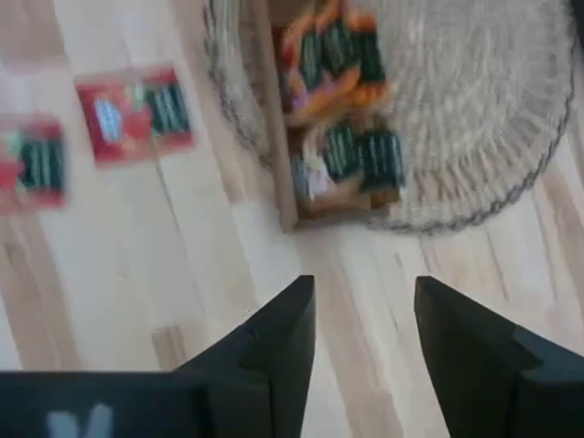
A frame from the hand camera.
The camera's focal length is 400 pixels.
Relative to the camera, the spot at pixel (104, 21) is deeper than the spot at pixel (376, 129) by 2.1 in.
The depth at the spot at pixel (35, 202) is 12.4 in.
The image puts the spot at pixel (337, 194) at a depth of 10.8 in.
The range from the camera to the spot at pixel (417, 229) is 13.8 in.
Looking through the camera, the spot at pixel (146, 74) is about 13.1 in away.
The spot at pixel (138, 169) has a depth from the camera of 12.9 in.
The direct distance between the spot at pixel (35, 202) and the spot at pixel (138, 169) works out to 3.0 in.
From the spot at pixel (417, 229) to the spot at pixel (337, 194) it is 4.6 in.
